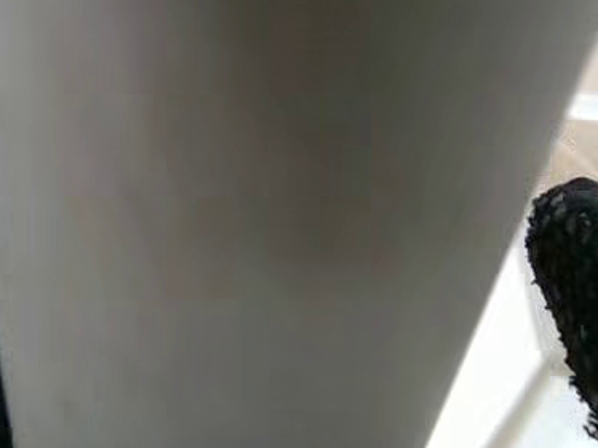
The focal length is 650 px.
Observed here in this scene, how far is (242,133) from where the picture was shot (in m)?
0.044

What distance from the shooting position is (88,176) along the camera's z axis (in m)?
0.046

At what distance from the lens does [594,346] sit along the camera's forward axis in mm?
82

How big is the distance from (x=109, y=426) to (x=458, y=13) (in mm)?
44

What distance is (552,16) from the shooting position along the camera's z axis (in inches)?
1.81

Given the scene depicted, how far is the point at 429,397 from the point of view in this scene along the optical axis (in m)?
0.066

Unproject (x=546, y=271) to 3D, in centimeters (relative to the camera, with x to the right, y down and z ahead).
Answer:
(3.4, 0.6, 9.1)

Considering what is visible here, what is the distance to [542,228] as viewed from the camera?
92mm

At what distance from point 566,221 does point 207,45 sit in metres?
0.064

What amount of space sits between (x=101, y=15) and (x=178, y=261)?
1.9cm

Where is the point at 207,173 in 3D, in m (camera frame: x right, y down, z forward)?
(-0.006, -0.004, 0.045)

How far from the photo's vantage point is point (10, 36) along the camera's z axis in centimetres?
4.3

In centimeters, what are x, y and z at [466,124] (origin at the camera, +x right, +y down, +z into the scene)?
(1.2, -0.7, 4.8)

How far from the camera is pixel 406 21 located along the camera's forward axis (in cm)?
4.1

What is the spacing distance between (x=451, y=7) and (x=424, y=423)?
45 mm

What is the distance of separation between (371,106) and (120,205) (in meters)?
0.019

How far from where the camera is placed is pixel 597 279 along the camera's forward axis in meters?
0.082
